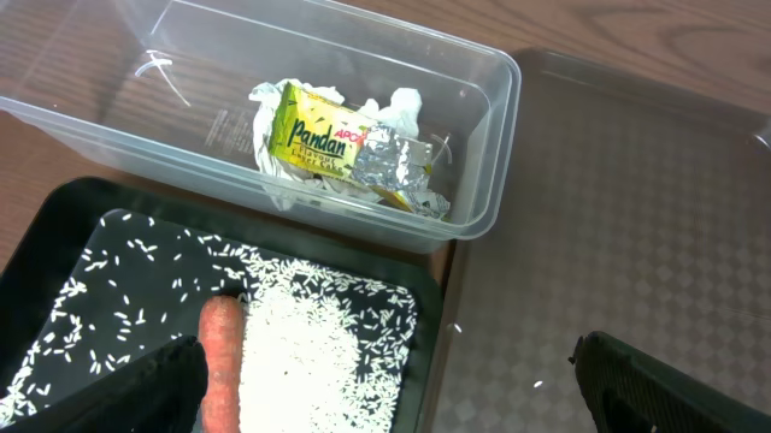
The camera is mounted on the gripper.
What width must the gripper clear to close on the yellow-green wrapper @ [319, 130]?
62 mm.

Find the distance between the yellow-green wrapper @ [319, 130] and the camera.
279 mm.

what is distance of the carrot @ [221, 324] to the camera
252 mm.

